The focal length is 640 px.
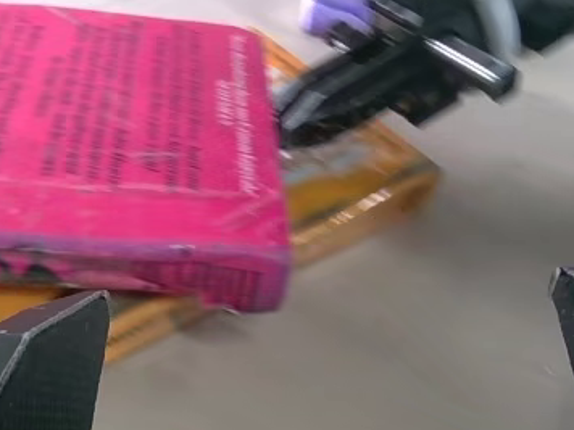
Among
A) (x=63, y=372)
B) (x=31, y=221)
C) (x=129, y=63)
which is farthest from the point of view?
(x=129, y=63)

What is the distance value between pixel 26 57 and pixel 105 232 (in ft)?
0.330

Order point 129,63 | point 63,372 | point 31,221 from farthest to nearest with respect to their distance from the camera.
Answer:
point 129,63
point 31,221
point 63,372

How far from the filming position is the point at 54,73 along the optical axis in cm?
25.3

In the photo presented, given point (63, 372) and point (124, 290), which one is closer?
point (63, 372)

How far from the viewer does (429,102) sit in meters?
0.297

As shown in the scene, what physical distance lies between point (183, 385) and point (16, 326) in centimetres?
13.6

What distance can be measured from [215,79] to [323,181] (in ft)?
0.212

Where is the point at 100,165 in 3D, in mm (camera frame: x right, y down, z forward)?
(-64, -17, 220)

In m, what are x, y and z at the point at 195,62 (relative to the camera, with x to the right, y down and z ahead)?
(-0.040, -0.067, 0.285)

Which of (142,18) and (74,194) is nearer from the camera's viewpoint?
(74,194)

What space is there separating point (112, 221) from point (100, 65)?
0.090 metres

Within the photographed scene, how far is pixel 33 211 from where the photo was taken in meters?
0.199

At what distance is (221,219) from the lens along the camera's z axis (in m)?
0.215

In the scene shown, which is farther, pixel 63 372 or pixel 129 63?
pixel 129 63

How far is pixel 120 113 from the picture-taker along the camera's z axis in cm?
24.3

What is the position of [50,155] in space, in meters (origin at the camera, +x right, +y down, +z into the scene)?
(-0.081, -0.020, 0.217)

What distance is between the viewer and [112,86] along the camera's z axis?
0.840ft

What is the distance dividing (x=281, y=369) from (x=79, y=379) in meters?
0.141

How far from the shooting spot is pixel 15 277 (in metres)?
0.203

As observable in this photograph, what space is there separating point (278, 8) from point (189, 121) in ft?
0.800

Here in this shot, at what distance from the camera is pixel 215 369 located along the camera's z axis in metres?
0.213

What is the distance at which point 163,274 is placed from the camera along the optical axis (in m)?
0.211
